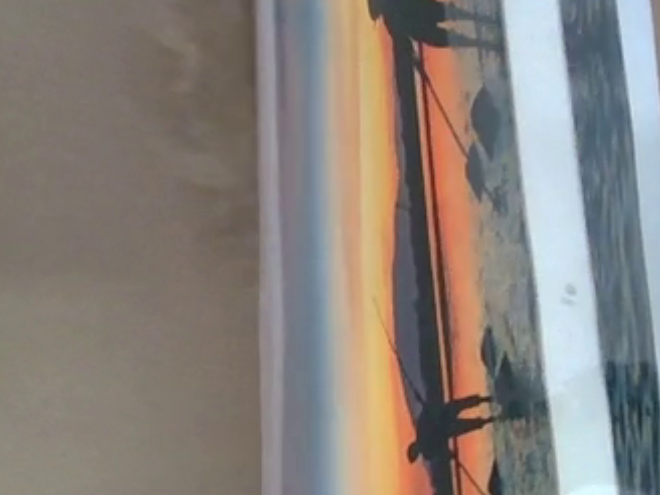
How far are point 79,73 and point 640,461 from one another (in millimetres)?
221

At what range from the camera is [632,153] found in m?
0.287

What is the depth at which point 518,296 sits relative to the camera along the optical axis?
0.851ft

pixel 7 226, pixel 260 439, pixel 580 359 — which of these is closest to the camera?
pixel 7 226

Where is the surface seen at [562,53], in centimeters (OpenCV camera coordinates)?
(7.7, -6.4, 27.8)

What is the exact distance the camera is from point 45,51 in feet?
0.689

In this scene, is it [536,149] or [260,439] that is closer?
[260,439]

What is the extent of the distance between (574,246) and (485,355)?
0.051m

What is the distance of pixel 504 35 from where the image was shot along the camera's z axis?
0.268 metres

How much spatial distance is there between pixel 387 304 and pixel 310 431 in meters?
0.045

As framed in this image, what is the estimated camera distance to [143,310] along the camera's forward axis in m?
0.213

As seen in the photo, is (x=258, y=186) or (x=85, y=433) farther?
(x=258, y=186)

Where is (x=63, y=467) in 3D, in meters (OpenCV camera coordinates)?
(-0.071, 0.058, 0.199)

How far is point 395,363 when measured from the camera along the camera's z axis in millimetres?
236

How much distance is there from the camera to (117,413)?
8.13 inches

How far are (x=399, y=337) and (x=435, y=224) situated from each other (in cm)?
3.7

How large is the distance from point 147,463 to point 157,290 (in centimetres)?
4.8

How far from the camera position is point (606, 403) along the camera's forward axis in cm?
27.0

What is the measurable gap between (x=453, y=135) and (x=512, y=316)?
0.061 m

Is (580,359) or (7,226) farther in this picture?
(580,359)

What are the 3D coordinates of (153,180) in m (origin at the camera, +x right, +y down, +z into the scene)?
(-0.049, -0.019, 0.218)

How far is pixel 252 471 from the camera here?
22.0cm

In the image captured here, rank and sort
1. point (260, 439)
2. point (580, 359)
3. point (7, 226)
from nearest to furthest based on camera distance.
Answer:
point (7, 226) < point (260, 439) < point (580, 359)
